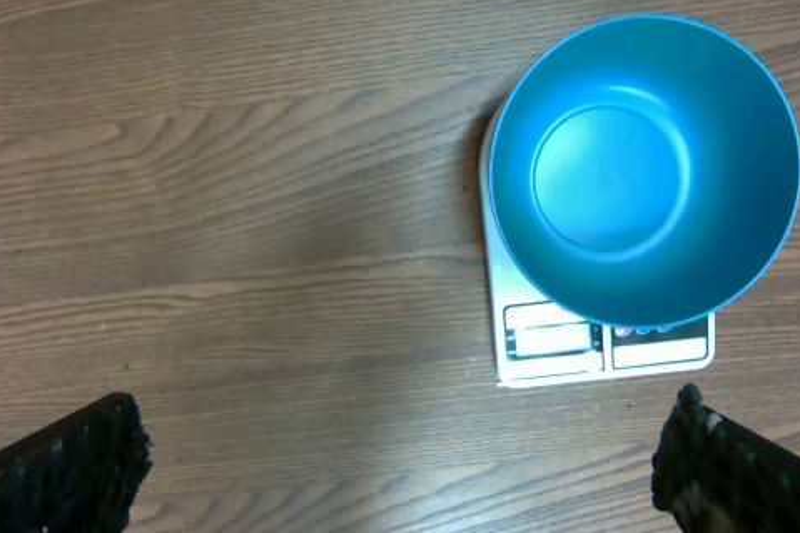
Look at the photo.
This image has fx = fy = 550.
To line the scale near column 555, row 350 up with the gripper, the robot's other arm would have to move it in this image to the left.
Side of the blue bowl near column 648, row 149 the gripper is on (as seen in the image): left
Sliding the blue bowl near column 648, row 149 over to the scale near column 555, row 350 would move it in the image in this vertical direction: down.
